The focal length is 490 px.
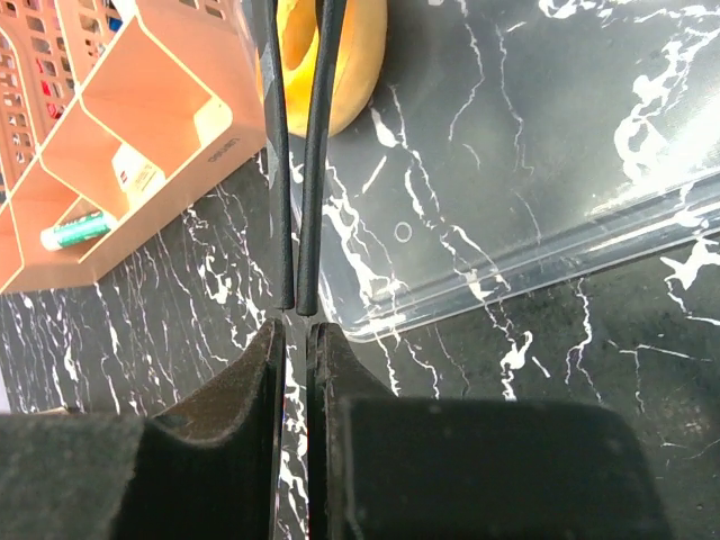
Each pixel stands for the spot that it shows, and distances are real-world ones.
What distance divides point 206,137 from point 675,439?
1.100ft

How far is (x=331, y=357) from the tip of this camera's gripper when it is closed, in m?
0.043

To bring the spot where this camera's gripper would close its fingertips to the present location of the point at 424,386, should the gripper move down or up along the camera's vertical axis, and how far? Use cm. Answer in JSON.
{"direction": "down", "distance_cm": 4.5}

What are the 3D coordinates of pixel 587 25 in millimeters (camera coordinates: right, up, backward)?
(95, 103, -210)

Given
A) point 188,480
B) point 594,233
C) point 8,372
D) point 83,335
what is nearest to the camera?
point 188,480

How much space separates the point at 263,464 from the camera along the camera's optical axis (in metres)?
0.081

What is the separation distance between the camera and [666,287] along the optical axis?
0.201 metres

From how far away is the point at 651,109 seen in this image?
0.199m

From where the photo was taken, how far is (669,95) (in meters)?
0.196

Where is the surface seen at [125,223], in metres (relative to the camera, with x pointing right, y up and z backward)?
(-0.186, 0.037, -0.375)

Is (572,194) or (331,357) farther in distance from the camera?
(572,194)

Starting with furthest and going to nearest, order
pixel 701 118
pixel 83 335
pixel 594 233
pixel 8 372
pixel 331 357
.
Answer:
1. pixel 8 372
2. pixel 83 335
3. pixel 594 233
4. pixel 701 118
5. pixel 331 357

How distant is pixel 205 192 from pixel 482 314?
0.770 ft

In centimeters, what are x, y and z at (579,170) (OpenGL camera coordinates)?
(9.4, 4.3, -21.6)

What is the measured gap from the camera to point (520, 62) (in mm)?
228

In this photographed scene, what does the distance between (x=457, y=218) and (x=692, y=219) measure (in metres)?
0.097

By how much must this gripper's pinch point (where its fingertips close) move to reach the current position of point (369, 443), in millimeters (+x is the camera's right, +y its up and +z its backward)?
(19, 7, 115)

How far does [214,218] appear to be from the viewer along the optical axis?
369 millimetres

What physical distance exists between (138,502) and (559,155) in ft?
0.733

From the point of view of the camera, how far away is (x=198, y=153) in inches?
12.17

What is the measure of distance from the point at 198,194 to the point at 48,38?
0.190 meters

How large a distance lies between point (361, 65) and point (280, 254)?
14.3 cm

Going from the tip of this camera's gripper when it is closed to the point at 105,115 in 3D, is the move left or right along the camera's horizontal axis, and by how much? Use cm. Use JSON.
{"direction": "left", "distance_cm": 15.1}

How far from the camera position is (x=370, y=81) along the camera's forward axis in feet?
0.822

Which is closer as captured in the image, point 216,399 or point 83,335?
point 216,399

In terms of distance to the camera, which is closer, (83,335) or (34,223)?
(34,223)

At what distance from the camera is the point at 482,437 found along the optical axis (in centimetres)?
3.3
